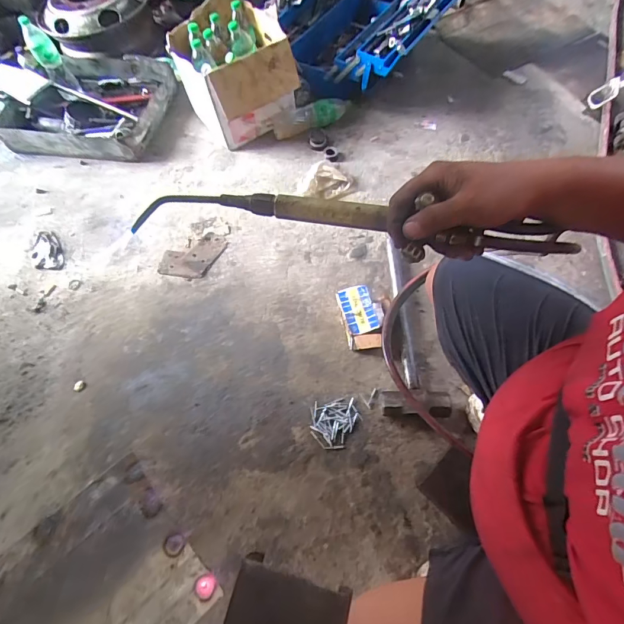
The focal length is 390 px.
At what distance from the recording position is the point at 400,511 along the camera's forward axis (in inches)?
30.94

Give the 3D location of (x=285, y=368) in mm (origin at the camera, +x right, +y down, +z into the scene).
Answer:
(-63, 135, 930)

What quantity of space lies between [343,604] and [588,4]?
99.10 inches

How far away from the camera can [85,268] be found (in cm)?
108.0

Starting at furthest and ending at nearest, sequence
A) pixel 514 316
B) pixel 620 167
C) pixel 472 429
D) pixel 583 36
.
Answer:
pixel 583 36, pixel 472 429, pixel 514 316, pixel 620 167

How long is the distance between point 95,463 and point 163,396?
192mm

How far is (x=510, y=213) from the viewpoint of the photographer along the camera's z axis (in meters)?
0.368

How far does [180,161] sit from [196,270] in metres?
0.394

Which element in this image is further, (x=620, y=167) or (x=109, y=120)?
(x=109, y=120)

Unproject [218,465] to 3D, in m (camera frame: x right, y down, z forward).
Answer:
(-0.203, 0.334, 0.850)

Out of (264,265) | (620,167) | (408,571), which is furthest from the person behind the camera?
(264,265)

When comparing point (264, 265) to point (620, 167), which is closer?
point (620, 167)

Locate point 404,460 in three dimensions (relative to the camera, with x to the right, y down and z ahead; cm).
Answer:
(19.6, 31.5, 82.6)

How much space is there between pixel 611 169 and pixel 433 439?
2.043 feet

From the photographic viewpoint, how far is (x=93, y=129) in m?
1.206

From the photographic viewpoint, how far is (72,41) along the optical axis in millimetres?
1245

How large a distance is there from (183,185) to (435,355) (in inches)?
34.15

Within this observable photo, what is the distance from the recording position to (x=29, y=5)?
1540 millimetres

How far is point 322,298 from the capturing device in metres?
1.010

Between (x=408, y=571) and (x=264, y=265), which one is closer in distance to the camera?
(x=408, y=571)

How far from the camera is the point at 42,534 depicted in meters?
0.366

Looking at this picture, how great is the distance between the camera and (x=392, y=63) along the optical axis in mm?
1199

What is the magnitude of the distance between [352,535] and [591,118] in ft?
4.798
